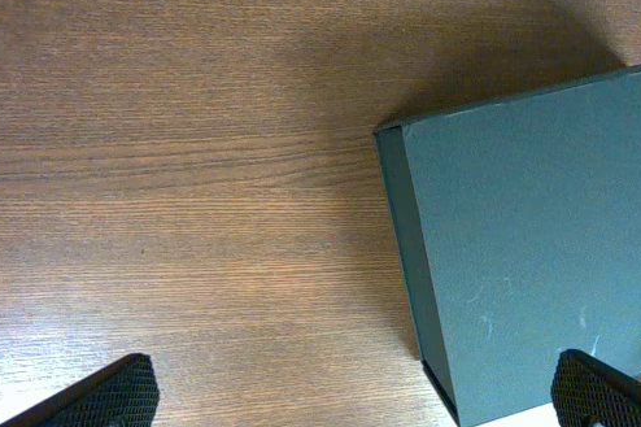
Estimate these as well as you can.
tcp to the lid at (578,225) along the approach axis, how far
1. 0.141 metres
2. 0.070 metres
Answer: 1
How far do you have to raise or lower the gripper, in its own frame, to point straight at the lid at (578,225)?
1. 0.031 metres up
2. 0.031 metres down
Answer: 2
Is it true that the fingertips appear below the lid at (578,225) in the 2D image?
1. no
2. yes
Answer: 2
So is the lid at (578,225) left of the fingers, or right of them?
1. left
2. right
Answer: 2
